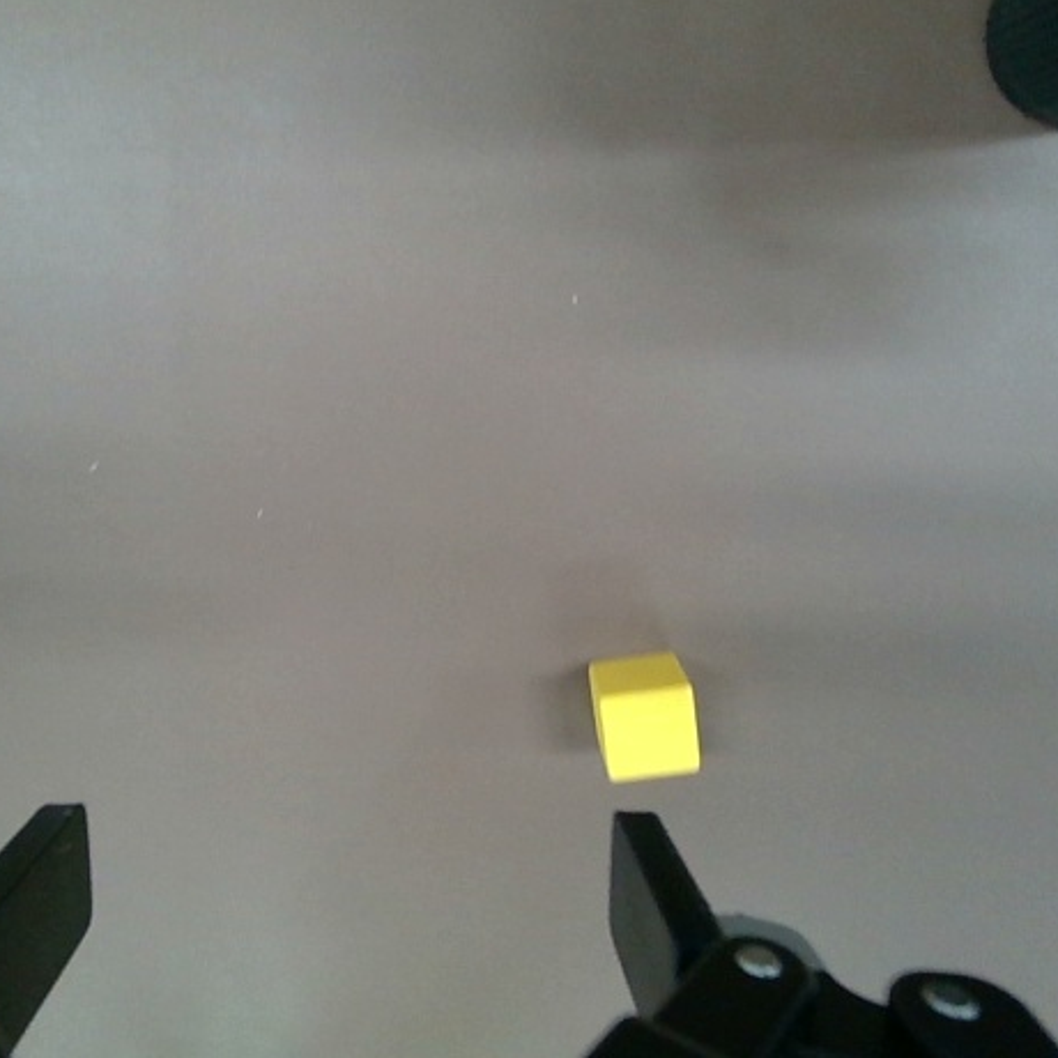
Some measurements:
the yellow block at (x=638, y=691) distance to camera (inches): 18.4
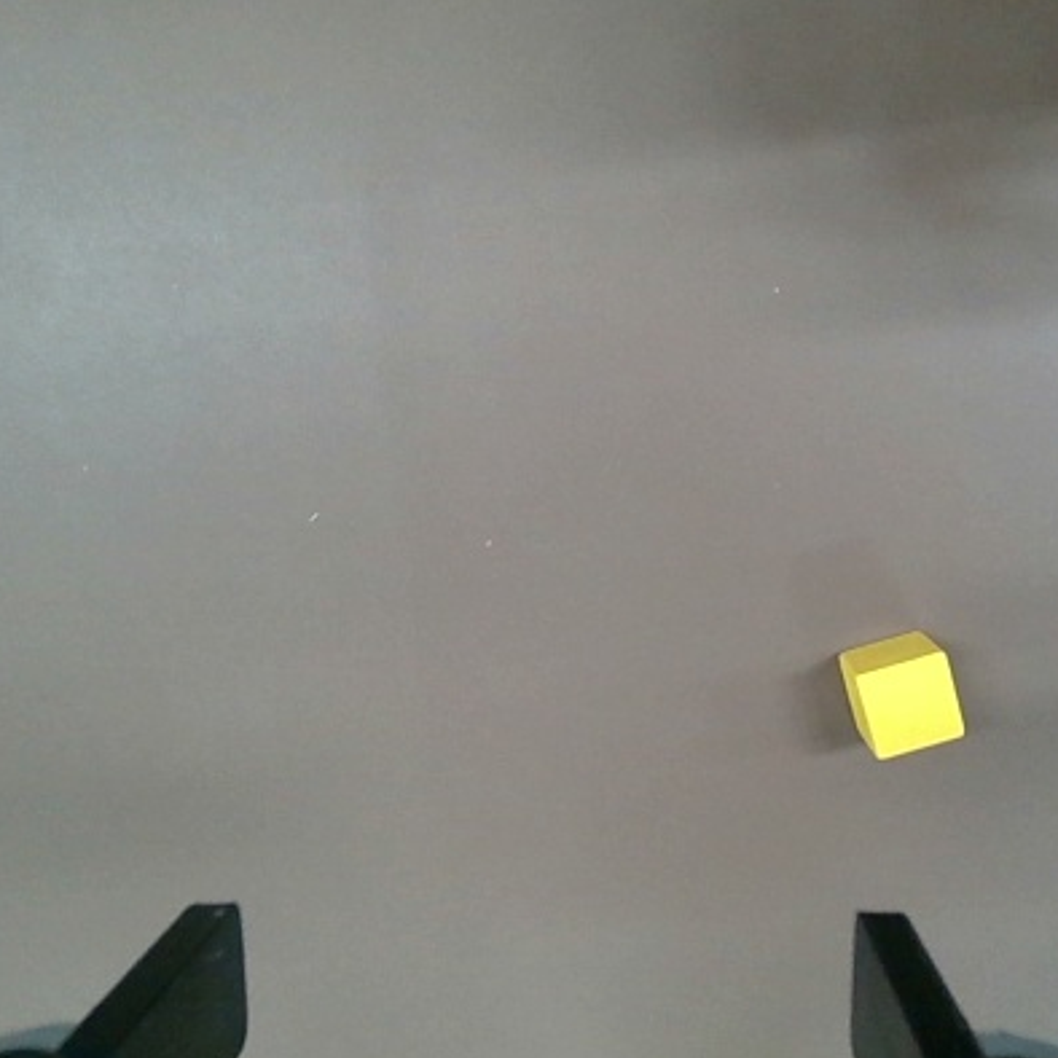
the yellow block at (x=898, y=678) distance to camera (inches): 21.3
